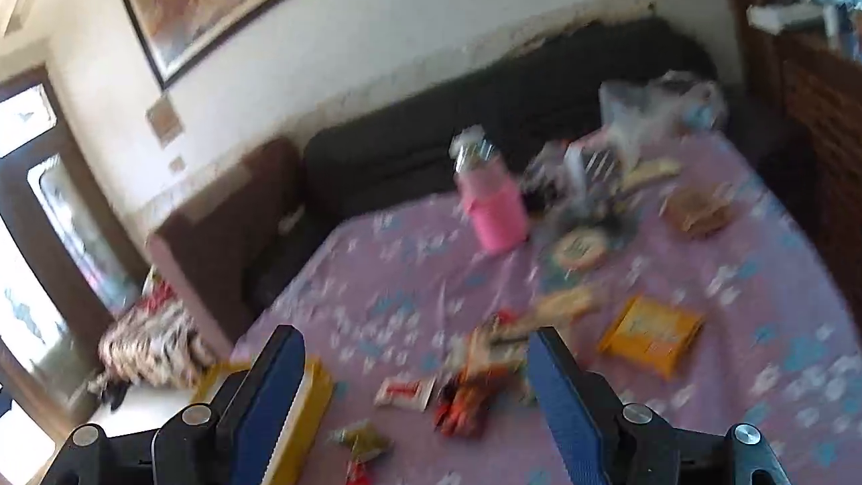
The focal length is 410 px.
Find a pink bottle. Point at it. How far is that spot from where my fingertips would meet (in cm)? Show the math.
Where the fingertips would meet: at (415, 339), depth ≈ 12.9 cm
Pink bottle: at (493, 210), depth ≈ 60.8 cm
Ahead = object depth - fingertip depth = 60.8 - 12.9 = 47.9 cm
Right of the fingertips ≈ 12.1 cm
Down from the fingertips ≈ -5.9 cm
Total distance = √(ahead² + right² + down²) = √(47.9² + 12.1² + (-5.9)²) = 49.8 cm
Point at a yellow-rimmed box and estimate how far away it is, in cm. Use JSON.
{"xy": [284, 461], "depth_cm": 38.7}
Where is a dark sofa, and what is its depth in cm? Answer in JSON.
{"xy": [435, 139], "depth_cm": 172.6}
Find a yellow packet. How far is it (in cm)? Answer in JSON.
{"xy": [651, 337], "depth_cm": 36.0}
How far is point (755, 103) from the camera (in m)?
1.103
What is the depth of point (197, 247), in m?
1.517
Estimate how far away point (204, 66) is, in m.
2.105
